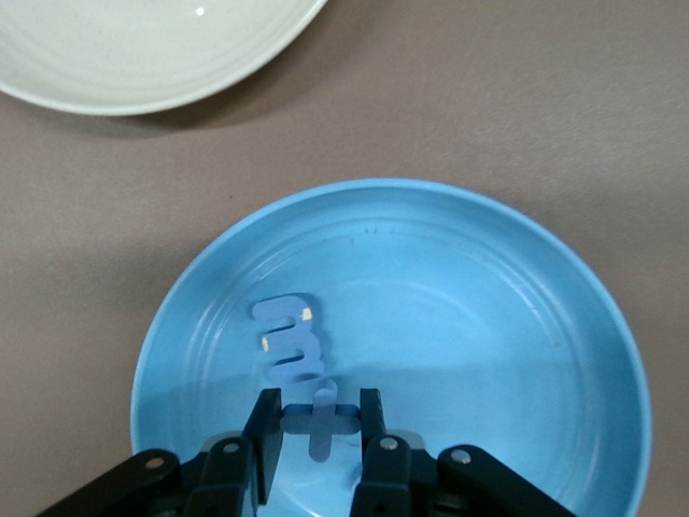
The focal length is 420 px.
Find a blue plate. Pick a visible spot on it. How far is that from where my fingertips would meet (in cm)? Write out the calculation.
Where the fingertips would meet: at (319, 412), depth ≈ 16.4 cm
Blue plate: at (453, 307), depth ≈ 17.2 cm
Forward = object depth − fingertip depth = 17.2 − 16.4 = 0.8 cm
Right of the fingertips ≈ 5.5 cm
Down from the fingertips ≈ -4.0 cm
Distance = √(forward² + right² + down²) = √(0.8² + 5.5² + (-4.0)²) = 6.8 cm
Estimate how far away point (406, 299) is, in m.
0.17
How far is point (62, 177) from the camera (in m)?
0.18
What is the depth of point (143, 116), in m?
0.17
